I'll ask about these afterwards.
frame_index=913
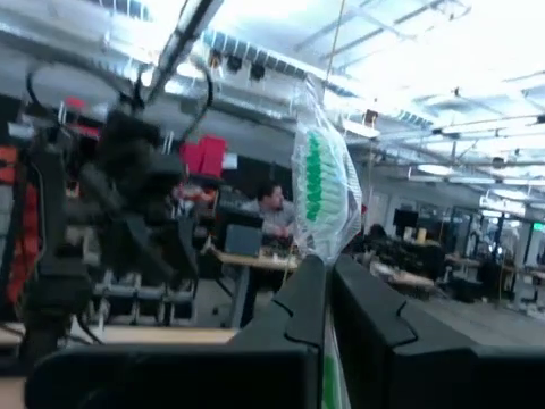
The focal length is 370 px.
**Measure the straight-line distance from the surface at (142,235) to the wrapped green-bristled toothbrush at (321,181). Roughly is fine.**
29 centimeters

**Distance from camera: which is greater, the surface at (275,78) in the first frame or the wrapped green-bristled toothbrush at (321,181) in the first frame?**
The surface at (275,78) in the first frame

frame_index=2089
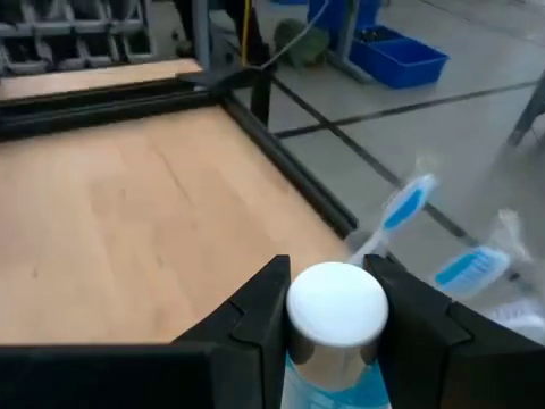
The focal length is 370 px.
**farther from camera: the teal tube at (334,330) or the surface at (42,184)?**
The surface at (42,184)

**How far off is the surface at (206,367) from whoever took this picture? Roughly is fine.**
3 centimeters

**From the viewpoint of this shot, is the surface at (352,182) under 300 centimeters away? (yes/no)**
Yes

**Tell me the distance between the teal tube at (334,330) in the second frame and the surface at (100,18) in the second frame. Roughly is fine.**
210 centimeters

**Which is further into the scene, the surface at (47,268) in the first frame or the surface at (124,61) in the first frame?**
The surface at (124,61) in the first frame

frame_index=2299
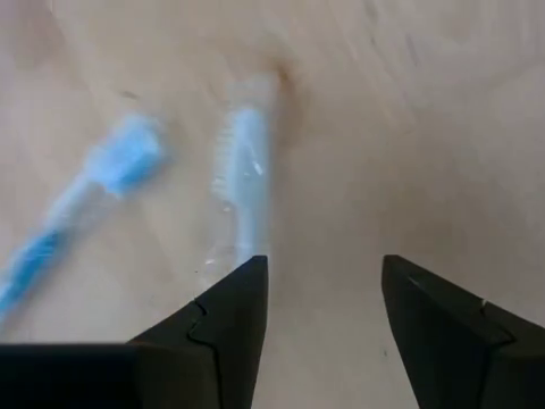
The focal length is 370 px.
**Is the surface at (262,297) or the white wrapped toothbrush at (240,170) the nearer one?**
The surface at (262,297)

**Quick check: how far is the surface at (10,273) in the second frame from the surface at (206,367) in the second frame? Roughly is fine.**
34 centimeters

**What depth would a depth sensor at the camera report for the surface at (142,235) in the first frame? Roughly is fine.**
37 centimeters

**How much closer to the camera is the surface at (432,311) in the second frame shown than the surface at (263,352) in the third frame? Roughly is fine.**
7 centimeters

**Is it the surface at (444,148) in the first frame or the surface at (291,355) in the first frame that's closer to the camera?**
The surface at (291,355) in the first frame

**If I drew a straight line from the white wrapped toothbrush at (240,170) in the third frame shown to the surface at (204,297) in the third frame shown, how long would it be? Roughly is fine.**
6 centimeters

